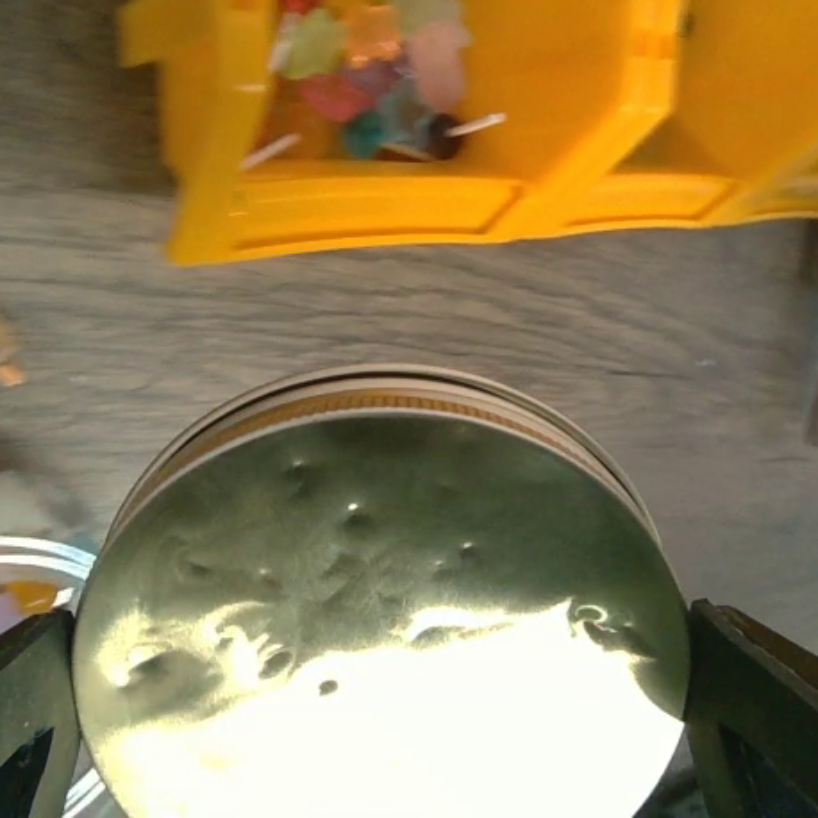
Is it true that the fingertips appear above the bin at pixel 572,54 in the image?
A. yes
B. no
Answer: B. no
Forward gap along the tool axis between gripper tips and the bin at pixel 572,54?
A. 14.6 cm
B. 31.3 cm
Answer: A. 14.6 cm
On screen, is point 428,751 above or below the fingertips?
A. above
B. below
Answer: B. below
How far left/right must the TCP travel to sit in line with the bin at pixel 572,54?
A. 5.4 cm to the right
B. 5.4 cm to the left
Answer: A. 5.4 cm to the right
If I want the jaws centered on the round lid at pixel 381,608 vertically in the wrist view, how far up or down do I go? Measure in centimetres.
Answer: 1.2 cm up
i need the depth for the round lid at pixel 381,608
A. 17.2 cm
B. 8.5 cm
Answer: B. 8.5 cm
